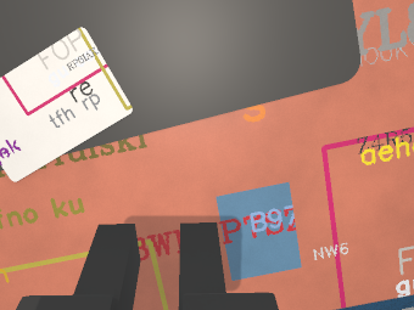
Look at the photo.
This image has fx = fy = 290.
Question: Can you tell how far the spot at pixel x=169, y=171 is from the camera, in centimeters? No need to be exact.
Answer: Approx. 18 centimeters.

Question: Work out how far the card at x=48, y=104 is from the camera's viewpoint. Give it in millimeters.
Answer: Approx. 167 millimeters.

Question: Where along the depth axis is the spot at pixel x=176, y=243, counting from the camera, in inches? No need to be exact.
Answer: Approx. 7 inches.

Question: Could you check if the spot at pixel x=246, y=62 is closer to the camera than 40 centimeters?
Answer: Yes.

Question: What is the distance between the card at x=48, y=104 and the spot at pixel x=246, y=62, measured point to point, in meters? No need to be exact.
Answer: Approx. 0.12 meters.

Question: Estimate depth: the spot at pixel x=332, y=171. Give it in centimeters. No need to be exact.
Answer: Approx. 19 centimeters.

